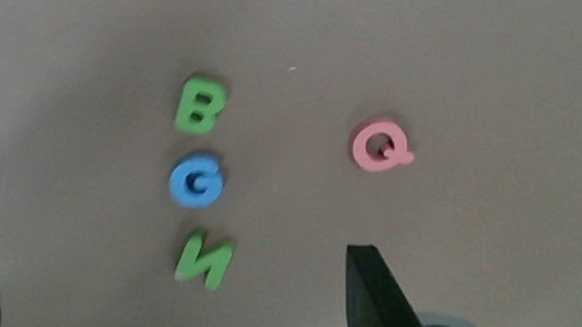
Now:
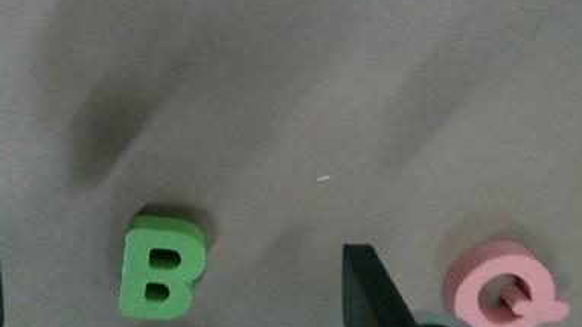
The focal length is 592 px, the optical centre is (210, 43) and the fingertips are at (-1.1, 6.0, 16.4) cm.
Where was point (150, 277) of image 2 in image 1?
[193, 108]
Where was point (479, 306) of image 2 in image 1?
[366, 150]
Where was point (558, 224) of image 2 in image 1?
[413, 109]
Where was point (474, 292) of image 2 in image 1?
[363, 142]
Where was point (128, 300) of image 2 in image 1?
[180, 120]
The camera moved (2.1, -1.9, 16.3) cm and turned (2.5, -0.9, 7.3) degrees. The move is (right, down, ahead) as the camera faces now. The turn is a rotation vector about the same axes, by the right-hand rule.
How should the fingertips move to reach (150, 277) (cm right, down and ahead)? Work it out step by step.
In image 1: (193, 108)
Lens distortion: small
Without the rotation = (193, 108) rotated by (-2.5, 0.9, -7.3) degrees = (212, 135)
Shift in y = 135 − 277 = -142 px
Pixels from centre = 135 − 43 = 92 px
Depth = (focal length × move down − pixels from centre × move ahead) ÷ shift = (592 × (-1.9) − 92 × 16.3) ÷ (-142) = (-1124.8 − 1499.6) ÷ (-142) = -2624.4 ÷ (-142) = 18.5 cm
Right of the camera = (x − centre x) × depth ÷ focal length = (150 − 210) × 18.5 ÷ 592 = -1.9 cm
Down from the camera = (y − centre y) × depth ÷ focal length = (277 − 43) × 18.5 ÷ 592 = 7.3 cm
Offset = (right, down, depth) − fingertips = (-1.9, 7.3, 18.5) − (-1.1, 6.0, 16.4) = (-0.8, 1.3, 2.1) cm
Would the fingertips close on that exact spot? no
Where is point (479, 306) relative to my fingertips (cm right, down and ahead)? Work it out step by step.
In image 1: (366, 150)
Lens distortion: small
Without the rotation = (366, 150) rotated by (-2.5, 0.9, -7.3) degrees = (391, 156)
Shift in y = 156 − 306 = -150 px
Pixels from centre = 156 − 43 = 113 px
Depth = (focal length × move down − pixels from centre × move ahead) ÷ shift = (592 × (-1.9) − 113 × 16.3) ÷ (-150) = (-1124.8 − 1841.9) ÷ (-150) = -2966.7 ÷ (-150) = 19.8 cm
Right of the camera ≈ 9.0 cm
Down from the camera ≈ 8.9 cm
Offset = (right, down, depth) − fingertips = (9.0, 8.9, 19.8) − (-1.1, 6.0, 16.4) = (10.1, 2.9, 3.4) cm
Would the fingertips close on that exact spot? no
